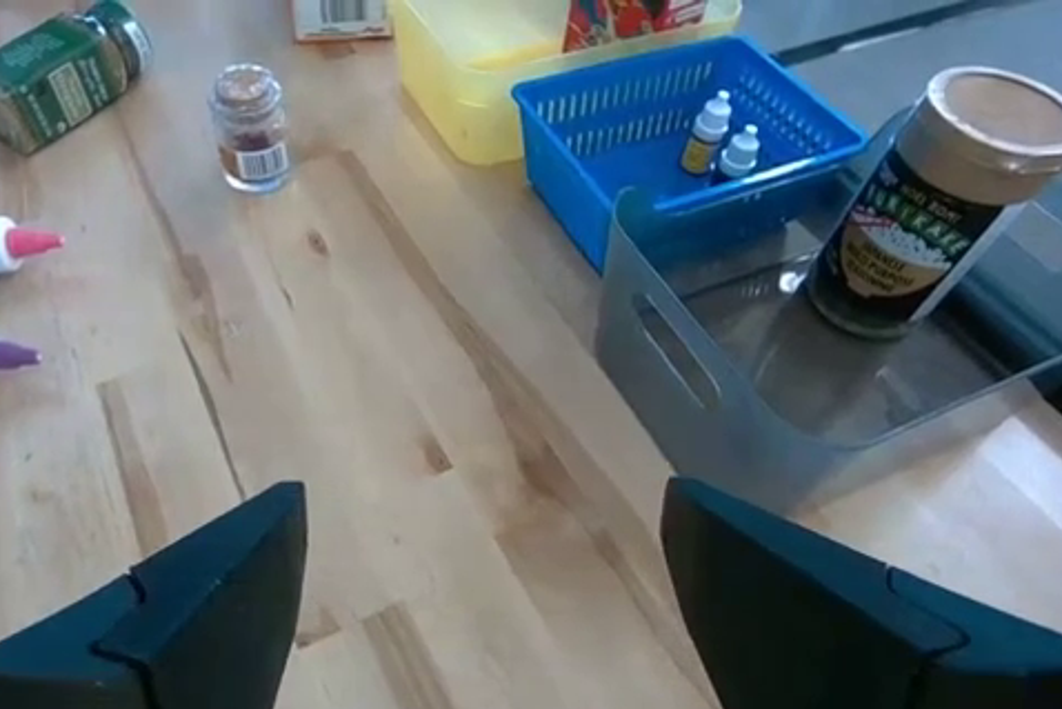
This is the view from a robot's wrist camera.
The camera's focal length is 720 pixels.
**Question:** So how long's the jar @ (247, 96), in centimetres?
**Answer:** 6.6 centimetres

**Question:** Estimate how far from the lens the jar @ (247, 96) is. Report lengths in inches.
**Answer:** 14.8 inches

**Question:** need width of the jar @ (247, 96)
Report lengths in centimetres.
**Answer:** 3.7 centimetres

